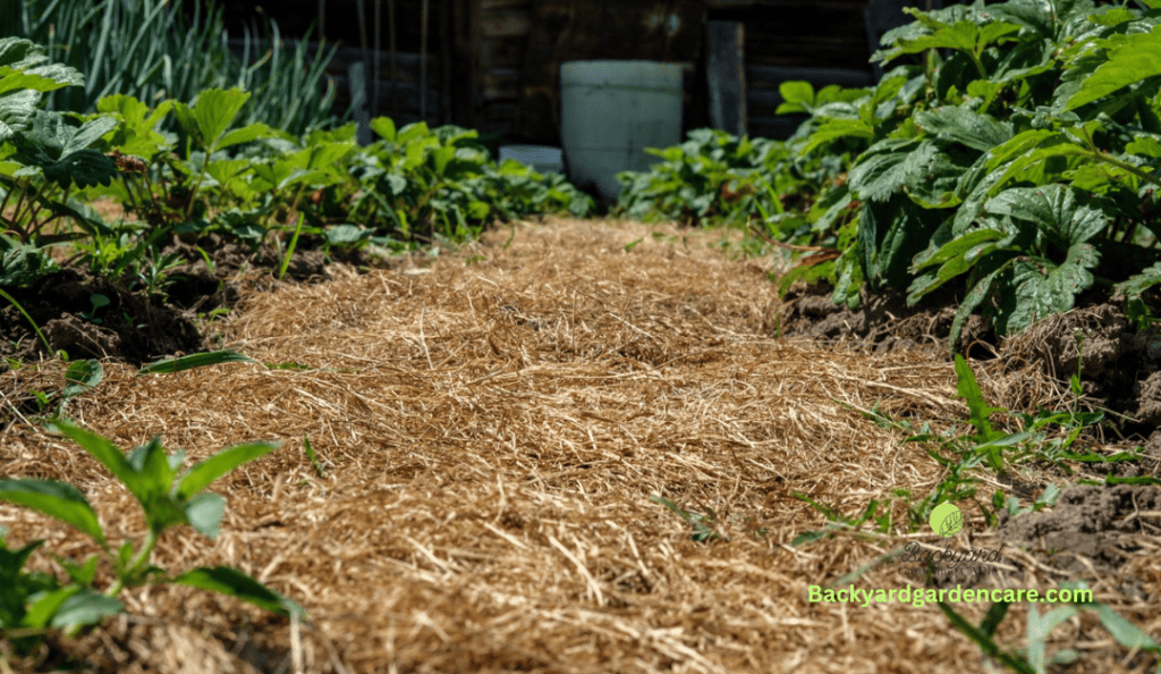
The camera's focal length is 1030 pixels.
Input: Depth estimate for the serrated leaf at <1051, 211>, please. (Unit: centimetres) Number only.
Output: 84.8
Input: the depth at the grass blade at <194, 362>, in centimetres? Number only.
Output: 78.8
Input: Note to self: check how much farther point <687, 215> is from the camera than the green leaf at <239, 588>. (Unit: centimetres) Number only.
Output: 151.2
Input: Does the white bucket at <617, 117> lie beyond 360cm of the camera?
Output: No
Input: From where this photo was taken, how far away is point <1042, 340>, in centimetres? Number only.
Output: 83.8
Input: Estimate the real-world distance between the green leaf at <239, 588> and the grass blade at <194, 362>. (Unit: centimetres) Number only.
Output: 31.8
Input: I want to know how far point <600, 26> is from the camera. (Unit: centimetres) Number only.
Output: 259.7
